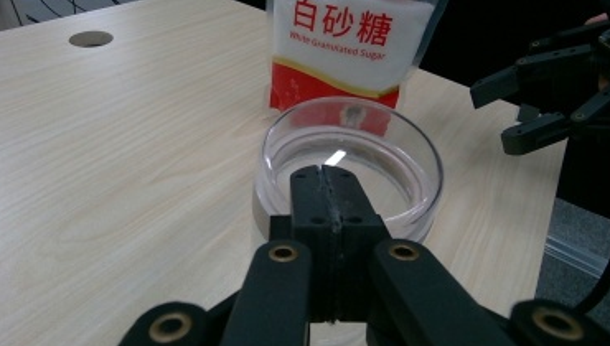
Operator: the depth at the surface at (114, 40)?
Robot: It's roughly 43.9cm from the lens.
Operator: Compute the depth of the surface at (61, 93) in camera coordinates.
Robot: Roughly 33.9cm.
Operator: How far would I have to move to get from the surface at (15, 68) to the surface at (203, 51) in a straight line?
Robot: I'd say 20.0cm.
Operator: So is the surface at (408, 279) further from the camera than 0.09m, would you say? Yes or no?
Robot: no
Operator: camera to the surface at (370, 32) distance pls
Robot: I'd say 26.1cm.
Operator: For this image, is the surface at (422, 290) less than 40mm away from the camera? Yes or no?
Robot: no
